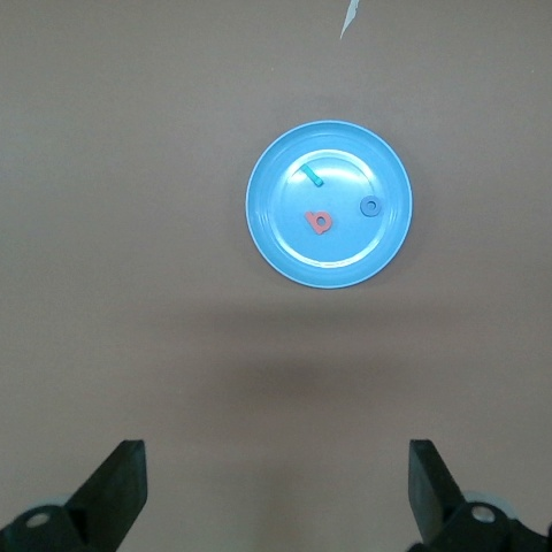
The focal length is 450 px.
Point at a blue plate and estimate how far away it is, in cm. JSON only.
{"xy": [280, 230], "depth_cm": 55.2}
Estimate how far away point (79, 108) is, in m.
0.542
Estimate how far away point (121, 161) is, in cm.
55.1
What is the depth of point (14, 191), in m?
0.561
